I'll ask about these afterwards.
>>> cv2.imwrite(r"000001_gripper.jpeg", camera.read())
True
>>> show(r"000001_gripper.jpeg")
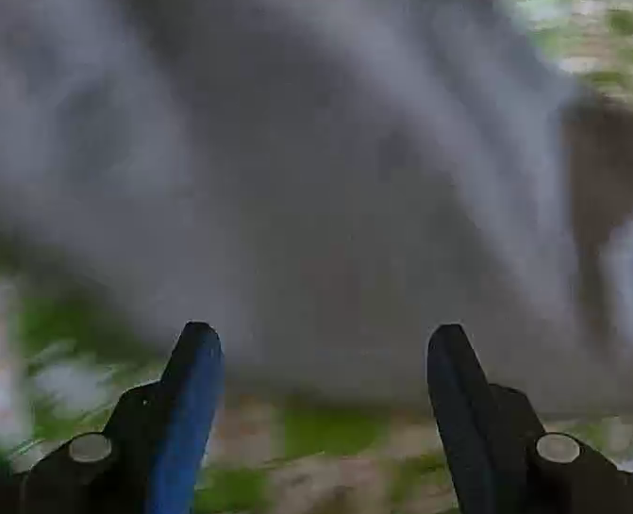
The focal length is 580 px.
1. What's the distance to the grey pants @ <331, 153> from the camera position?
0.206 m
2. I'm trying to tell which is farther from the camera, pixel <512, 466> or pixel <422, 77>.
pixel <422, 77>
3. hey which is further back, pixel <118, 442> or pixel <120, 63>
pixel <120, 63>
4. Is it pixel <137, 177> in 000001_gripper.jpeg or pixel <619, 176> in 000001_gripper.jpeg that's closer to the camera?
pixel <137, 177> in 000001_gripper.jpeg
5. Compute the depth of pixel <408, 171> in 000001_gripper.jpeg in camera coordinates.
0.220 m
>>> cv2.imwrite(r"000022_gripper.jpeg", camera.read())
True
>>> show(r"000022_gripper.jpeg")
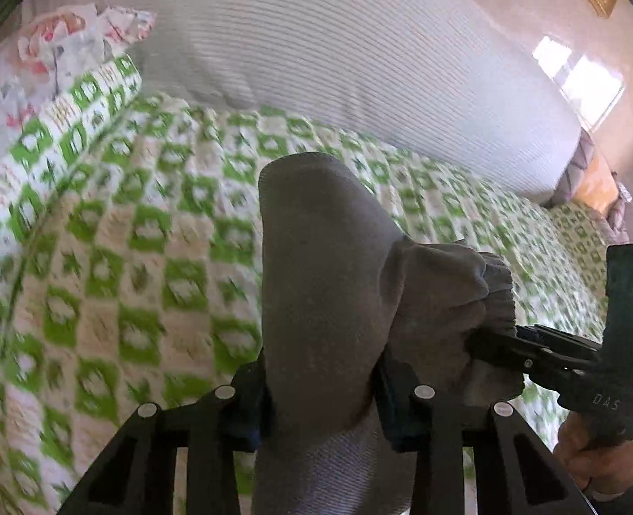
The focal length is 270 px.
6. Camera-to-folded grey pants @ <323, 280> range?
0.096 m
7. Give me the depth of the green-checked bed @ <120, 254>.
0.187 m
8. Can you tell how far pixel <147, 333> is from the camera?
0.168 m
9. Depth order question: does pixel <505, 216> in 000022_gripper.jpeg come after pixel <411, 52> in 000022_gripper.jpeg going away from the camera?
yes
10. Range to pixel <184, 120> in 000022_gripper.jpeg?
0.270 m
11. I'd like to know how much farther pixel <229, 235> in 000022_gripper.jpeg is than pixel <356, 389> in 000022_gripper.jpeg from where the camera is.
0.143 m
